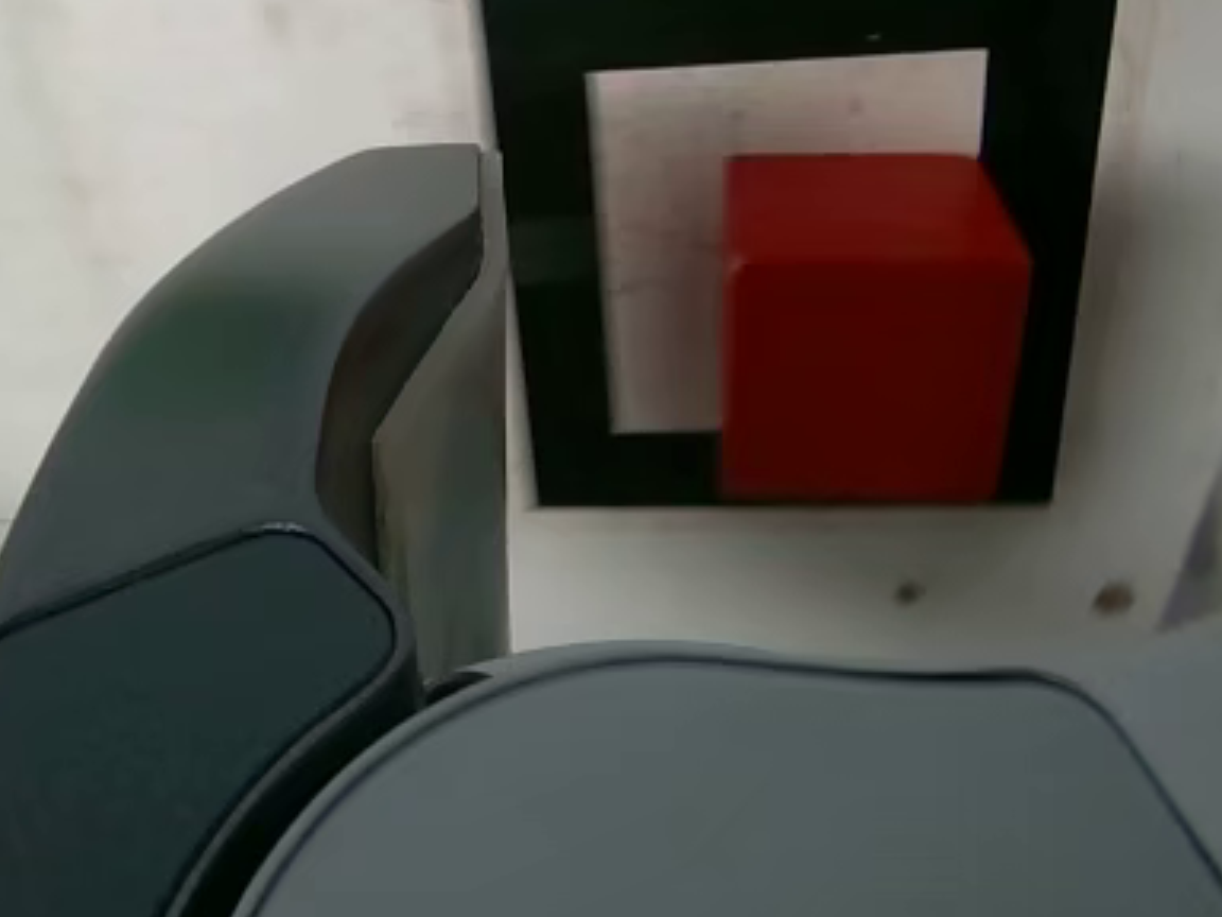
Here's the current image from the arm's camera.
1. Determine the physical width of the red cube.
about 1.6 inches
2. How far back from the lens is the red cube?
about 6.7 inches
